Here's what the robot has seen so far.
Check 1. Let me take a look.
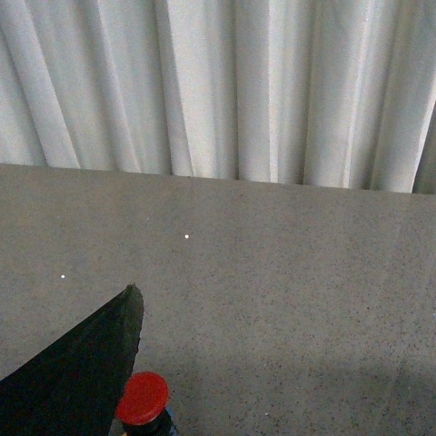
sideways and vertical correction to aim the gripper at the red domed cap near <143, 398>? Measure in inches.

3.1 inches to the left; 5.6 inches down.

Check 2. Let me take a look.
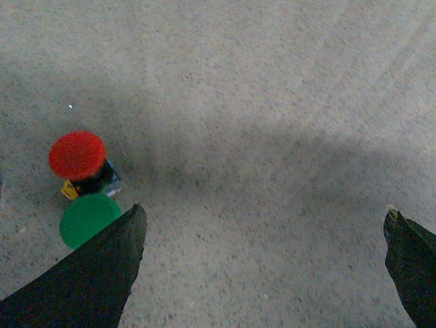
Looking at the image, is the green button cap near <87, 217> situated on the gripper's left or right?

Left.

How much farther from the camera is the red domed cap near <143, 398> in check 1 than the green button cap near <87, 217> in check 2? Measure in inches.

2.2 inches.

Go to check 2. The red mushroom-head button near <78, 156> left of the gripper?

Yes.

